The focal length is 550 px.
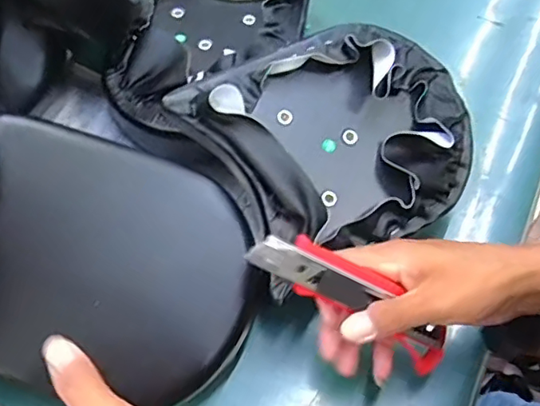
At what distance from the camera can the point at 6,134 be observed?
39.2 centimetres

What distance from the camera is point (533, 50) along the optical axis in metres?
0.577

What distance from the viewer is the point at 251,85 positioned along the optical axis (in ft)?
1.360

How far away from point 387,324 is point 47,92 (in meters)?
0.409

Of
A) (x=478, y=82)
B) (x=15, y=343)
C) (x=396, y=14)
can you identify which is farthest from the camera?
(x=396, y=14)

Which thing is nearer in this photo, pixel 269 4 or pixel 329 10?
pixel 269 4

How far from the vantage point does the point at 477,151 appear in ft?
1.657

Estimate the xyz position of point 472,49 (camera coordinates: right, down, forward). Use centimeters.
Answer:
(21.2, -16.0, 58.1)

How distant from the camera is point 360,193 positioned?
16.36 inches

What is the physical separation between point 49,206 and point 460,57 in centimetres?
42.7

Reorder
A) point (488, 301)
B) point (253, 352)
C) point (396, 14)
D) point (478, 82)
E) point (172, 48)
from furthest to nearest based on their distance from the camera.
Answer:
point (396, 14) → point (478, 82) → point (172, 48) → point (253, 352) → point (488, 301)

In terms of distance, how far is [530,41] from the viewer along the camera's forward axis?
1.921 feet

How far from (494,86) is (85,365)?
0.461m

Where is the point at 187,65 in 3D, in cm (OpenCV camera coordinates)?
(-7.2, -11.9, 48.0)

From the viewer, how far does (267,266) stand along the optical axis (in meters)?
0.318

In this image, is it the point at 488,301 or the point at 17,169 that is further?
the point at 17,169

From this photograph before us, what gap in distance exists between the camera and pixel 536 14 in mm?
601

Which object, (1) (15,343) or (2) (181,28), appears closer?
(1) (15,343)

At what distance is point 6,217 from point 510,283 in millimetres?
333

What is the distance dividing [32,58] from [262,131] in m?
0.220

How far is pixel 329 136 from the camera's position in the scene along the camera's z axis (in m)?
0.424

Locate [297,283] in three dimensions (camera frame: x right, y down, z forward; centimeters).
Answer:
(1.6, 4.7, 32.5)

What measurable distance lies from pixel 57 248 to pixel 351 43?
262mm
